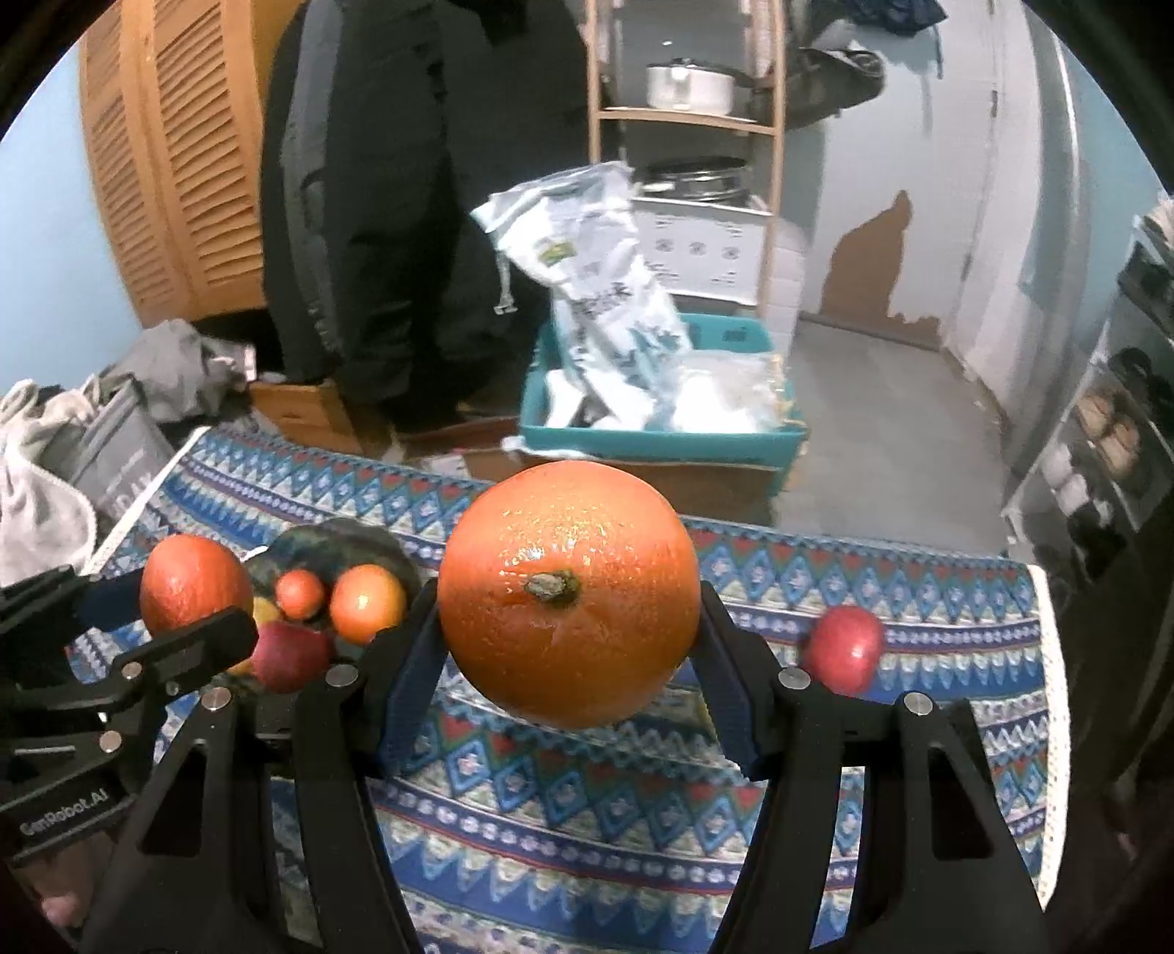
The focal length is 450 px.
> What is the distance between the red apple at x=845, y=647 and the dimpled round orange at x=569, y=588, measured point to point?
about 27.9 cm
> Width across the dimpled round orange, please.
about 5.6 cm
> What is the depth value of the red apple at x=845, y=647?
about 25.5 cm
